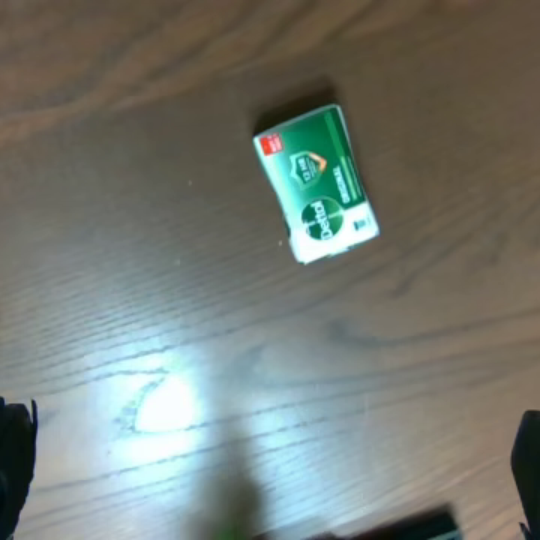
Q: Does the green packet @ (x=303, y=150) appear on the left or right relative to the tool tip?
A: That's right.
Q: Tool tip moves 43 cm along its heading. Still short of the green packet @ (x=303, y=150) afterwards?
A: Nope.
